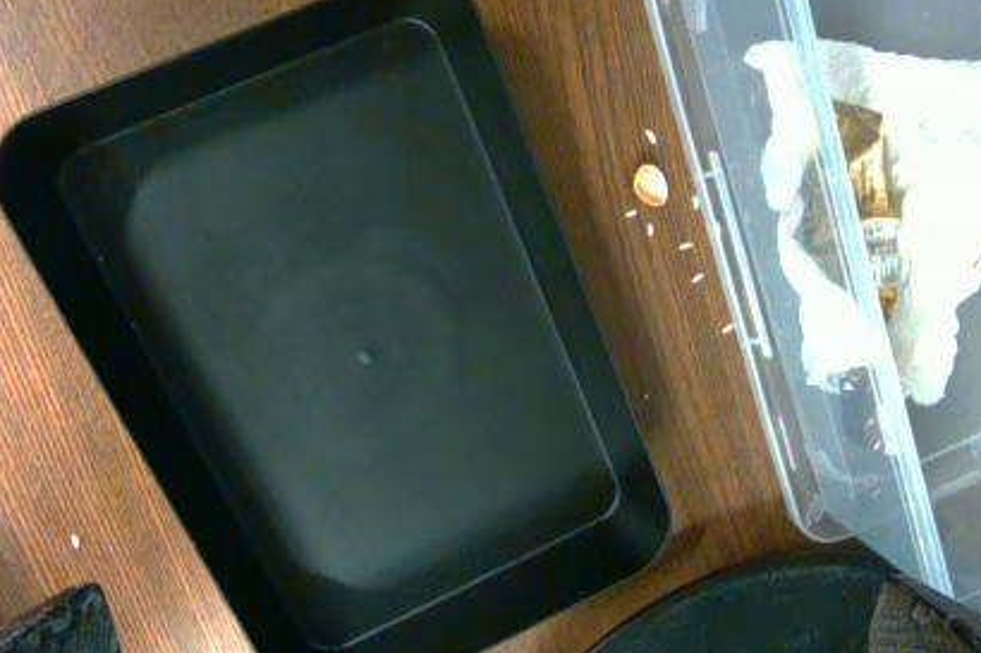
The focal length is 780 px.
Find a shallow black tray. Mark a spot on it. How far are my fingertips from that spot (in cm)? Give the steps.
Where the fingertips would meet: at (492, 624), depth ≈ 9.5 cm
Shallow black tray: at (276, 204), depth ≈ 32.8 cm
Forward = object depth - fingertip depth = 32.8 - 9.5 = 23.3 cm
Right of the fingertips ≈ -9.4 cm
Down from the fingertips ≈ -9.5 cm
Total distance = √(forward² + right² + down²) = √(23.3² + (-9.4)² + (-9.5)²) = 26.9 cm
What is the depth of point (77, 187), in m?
0.31
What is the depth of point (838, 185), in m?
0.27
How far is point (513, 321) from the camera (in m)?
0.36
